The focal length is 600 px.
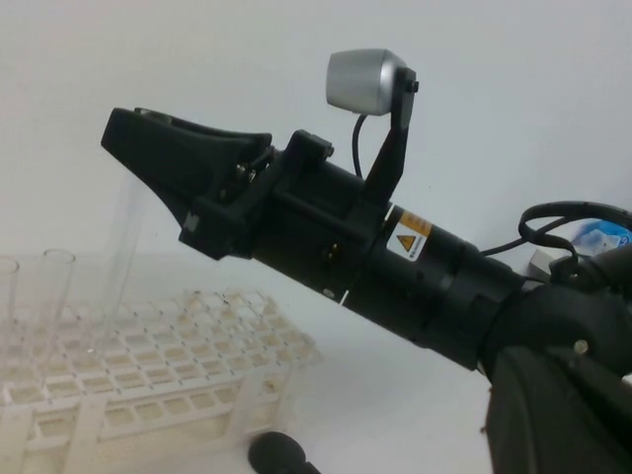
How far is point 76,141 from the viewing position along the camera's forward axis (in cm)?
47.9

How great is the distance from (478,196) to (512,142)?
0.072 m

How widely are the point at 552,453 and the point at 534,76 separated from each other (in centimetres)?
68.1

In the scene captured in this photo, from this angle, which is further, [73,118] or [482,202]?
[482,202]

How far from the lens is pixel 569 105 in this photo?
73.1cm

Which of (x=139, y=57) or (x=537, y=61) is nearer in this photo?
(x=139, y=57)

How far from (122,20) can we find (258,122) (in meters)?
0.142

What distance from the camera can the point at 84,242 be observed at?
52.0 cm

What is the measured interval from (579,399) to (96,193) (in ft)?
1.558

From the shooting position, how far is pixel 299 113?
1.837ft

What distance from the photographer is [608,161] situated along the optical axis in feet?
2.709

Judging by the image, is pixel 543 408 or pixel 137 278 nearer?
pixel 543 408

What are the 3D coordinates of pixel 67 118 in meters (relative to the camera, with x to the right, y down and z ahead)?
(-0.188, -0.099, 0.468)

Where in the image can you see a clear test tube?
[119,252]

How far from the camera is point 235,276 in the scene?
60.4 cm

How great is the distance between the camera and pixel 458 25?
59.7 centimetres

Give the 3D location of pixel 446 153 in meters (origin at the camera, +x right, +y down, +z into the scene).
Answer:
(0.152, -0.101, 0.664)

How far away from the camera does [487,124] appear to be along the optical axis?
2.220ft
